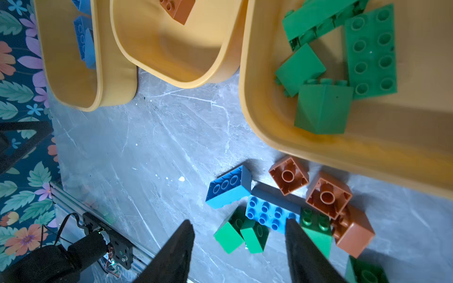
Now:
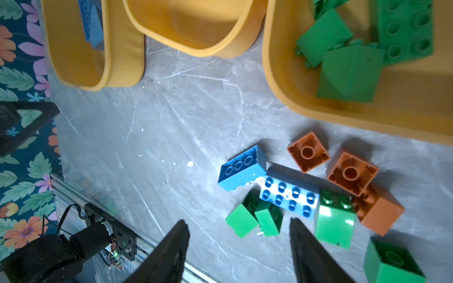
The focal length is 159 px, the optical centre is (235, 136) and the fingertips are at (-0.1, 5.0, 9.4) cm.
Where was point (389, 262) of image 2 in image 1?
[364, 282]
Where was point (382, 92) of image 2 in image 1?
[354, 122]
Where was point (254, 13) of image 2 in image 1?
[234, 45]
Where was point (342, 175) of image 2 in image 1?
[320, 199]
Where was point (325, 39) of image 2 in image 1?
[301, 71]
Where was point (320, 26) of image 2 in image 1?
[296, 59]
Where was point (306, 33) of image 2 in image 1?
[284, 65]
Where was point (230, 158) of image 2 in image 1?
[219, 176]
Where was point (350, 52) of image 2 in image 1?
[320, 90]
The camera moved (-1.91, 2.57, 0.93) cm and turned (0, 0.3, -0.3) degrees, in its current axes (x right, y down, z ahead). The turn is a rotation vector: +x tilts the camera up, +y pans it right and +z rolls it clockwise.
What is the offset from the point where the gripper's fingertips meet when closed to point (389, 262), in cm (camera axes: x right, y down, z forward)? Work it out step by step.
In image 1: (364, 282)
Lens distortion: small
Without the rotation = (364, 282) rotated by (0, -0.3, 0.3) degrees = (362, 282)
Disparity in x = 362 - 389 = -27 px
Pixels from centre = 362 - 235 = 127 px
Depth = (focal length × move right - pixels from centre × move ahead) / disparity = (159 × (-1.91) - 127 × 0.93) / (-27) = (-303.69 - 118.11) / (-27) = -421.8 / (-27) = 15.6 cm
Right of the camera ≈ 15.1 cm
Down from the camera ≈ 11.8 cm
Offset = (right, down, depth) - fingertips = (15.1, 11.8, 15.6) - (-0.1, 5.0, 9.4) = (15.2, 6.8, 6.2) cm
Between the fingers? no
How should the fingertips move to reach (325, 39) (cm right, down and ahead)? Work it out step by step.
In image 1: (301, 71)
Lens distortion: small
Without the rotation = (301, 71) rotated by (0, -0.3, 0.3) degrees = (300, 71)
Disparity in y = 71 - 39 = 32 px
Pixels from centre = 71 - 136 = -65 px
Depth = (focal length × move down - pixels from centre × move ahead) / disparity = (159 × 2.57 - (-65) × 0.93) / 32 = (408.63 - (-60.45)) / 32 = 469.08 / 32 = 14.7 cm
Right of the camera ≈ 8.3 cm
Down from the camera ≈ -8.4 cm
Offset = (right, down, depth) - fingertips = (8.3, -8.4, 14.7) - (-0.1, 5.0, 9.4) = (8.4, -13.4, 5.3) cm
Between the fingers? no
